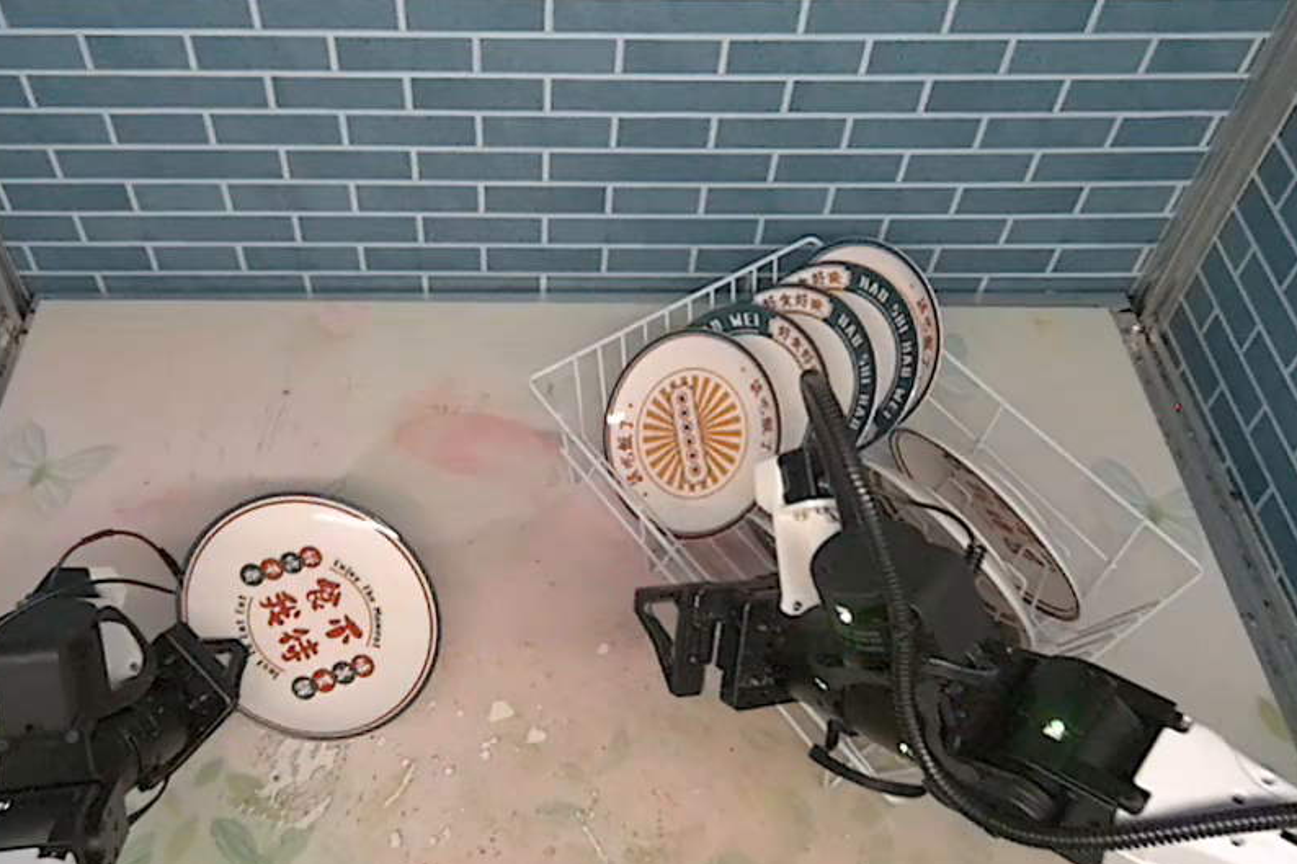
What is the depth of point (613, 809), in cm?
90.1
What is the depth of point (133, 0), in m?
1.007
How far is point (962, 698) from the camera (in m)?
0.556
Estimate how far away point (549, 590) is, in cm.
102.4
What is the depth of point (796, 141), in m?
1.123
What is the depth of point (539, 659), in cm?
97.9
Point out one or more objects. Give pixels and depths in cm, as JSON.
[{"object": "red rim small plate", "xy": [923, 302], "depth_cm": 103.0}]
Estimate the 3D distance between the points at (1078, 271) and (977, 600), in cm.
81.7
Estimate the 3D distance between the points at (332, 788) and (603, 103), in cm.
62.7
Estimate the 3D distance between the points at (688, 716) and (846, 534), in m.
0.404
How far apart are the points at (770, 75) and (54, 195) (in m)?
0.687
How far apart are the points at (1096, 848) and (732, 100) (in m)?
0.732
